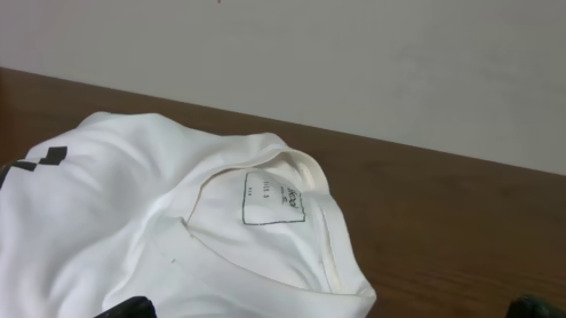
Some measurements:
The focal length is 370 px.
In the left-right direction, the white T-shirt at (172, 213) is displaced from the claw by 10.1 centimeters left.
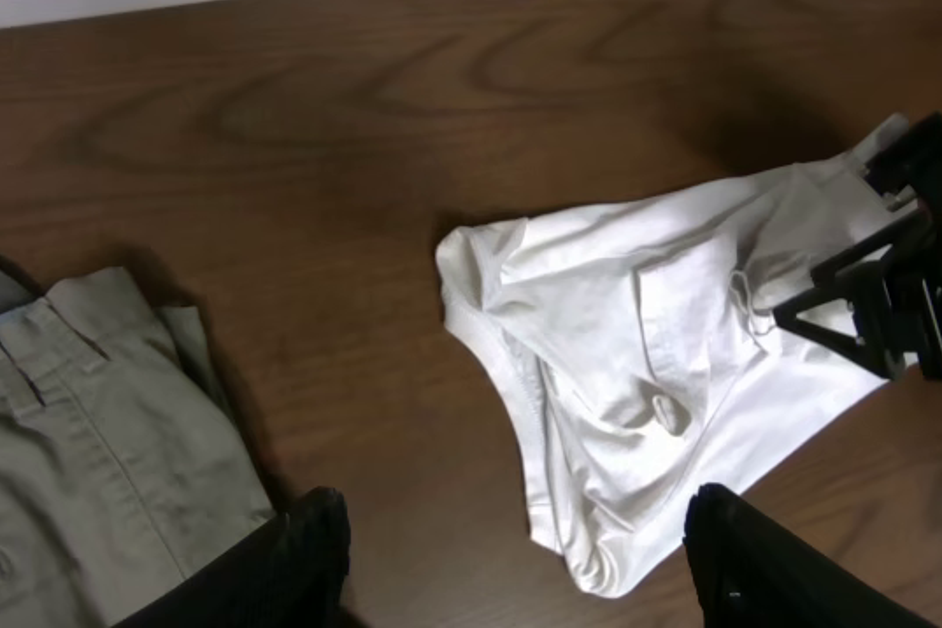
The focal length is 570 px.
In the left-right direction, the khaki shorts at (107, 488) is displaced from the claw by 19.4 centimeters left.
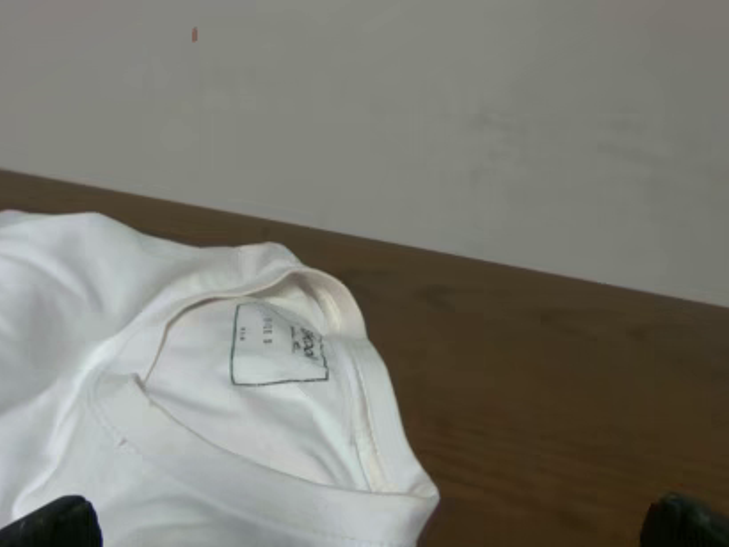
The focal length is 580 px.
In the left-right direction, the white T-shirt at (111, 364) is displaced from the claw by 10.8 centimeters left.
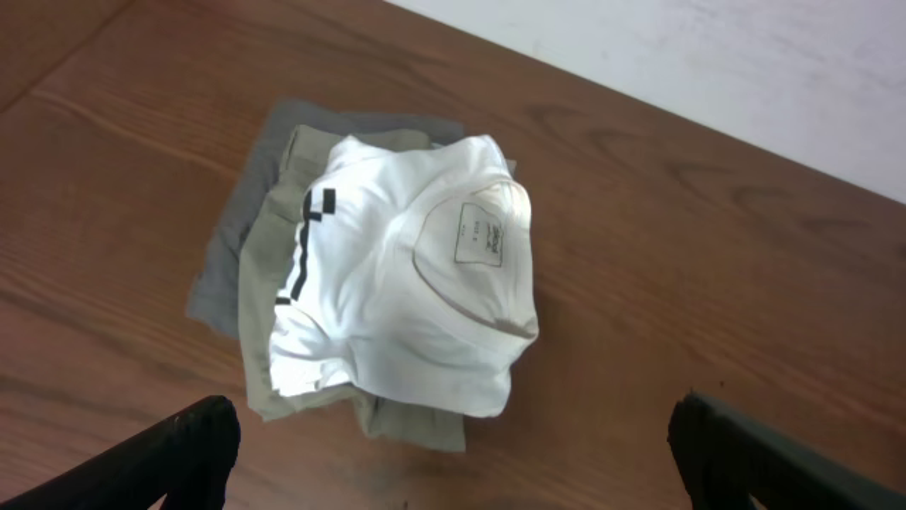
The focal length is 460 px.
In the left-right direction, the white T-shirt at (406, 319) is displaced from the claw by 3.8 centimeters left.
